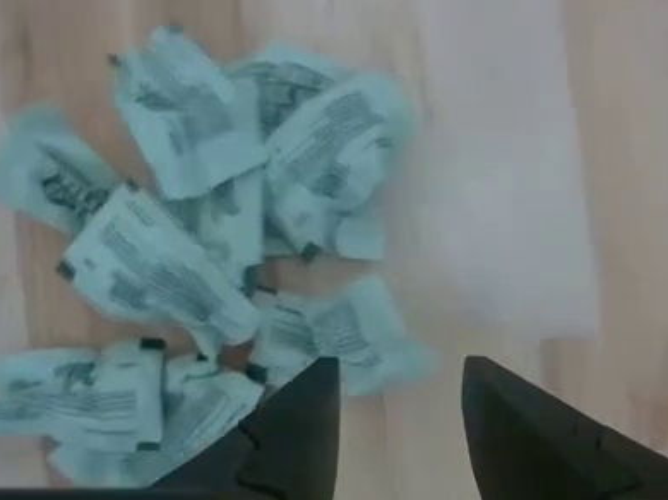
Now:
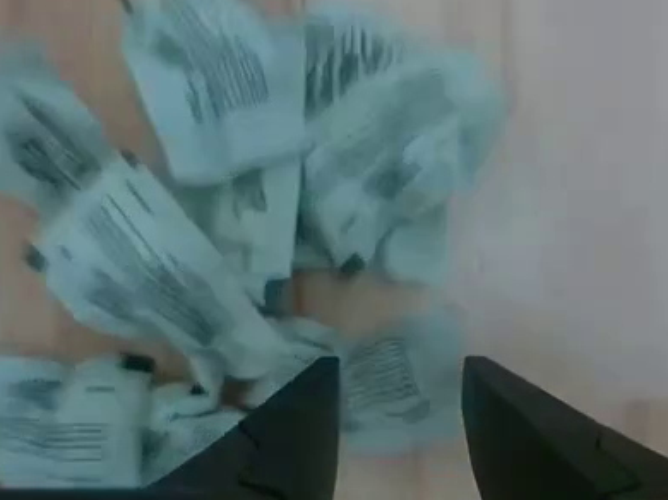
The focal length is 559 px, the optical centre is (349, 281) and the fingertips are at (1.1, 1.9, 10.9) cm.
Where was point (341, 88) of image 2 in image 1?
[287, 112]
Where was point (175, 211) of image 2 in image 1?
[167, 222]
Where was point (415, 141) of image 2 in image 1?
[345, 149]
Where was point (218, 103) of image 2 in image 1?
[192, 134]
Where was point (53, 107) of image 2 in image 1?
[66, 150]
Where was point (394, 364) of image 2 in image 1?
[350, 322]
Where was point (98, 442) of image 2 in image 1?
[130, 404]
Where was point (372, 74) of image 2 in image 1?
[309, 100]
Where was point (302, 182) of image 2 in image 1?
[263, 189]
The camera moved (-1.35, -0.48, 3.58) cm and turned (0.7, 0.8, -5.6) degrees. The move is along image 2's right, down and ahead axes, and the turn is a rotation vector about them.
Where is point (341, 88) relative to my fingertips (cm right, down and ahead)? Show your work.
Same point in image 1: (287, 112)
Lens distortion: small
Without the rotation = (287, 112) rotated by (-0.7, -0.8, 5.6) degrees = (296, 114)
Parallax in x = 296 - 341 = -45 px
Pixels from centre = 296 - 349 = -53 px
Depth = (focal length · move right - pixels from centre · move ahead) / parallax = (559 · (-1.35) - (-53) · 3.58) / (-45) = (-754.65 - (-189.74)) / (-45) = -564.91 / (-45) = 12.6 cm
Right of the camera = (x - centre x) · depth / focal length = (341 - 349) · 12.6 / 559 = -0.2 cm
Down from the camera = (y - centre y) · depth / focal length = (88 - 281) · 12.6 / 559 = -4.4 cm
From the fingertips = (right, down, depth) - fingertips = (-0.2, -4.4, 12.6) - (1.1, 1.9, 10.9) = (-1.3, -6.3, 1.7) cm
Between the fingers? no
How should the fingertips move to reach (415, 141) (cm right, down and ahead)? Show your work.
Same point in image 1: (345, 149)
Lens distortion: small
Without the rotation = (345, 149) rotated by (-0.7, -0.8, 5.6) degrees = (350, 156)
Parallax in x = 350 - 415 = -65 px
Pixels from centre = 350 - 349 = 1 px
Depth = (focal length · move right - pixels from centre · move ahead) / parallax = (559 · (-1.35) - 1 · 3.58) / (-65) = (-754.65 - 3.58) / (-65) = -758.23 / (-65) = 11.7 cm
Right of the camera = (x - centre x) · depth / focal length = (415 - 349) · 11.7 / 559 = 1.4 cm
Down from the camera = (y - centre y) · depth / focal length = (141 - 281) · 11.7 / 559 = -2.9 cm
From the fingertips = (right, down, depth) - fingertips = (1.4, -2.9, 11.7) - (1.1, 1.9, 10.9) = (0.3, -4.8, 0.8) cm
Between the fingers? no
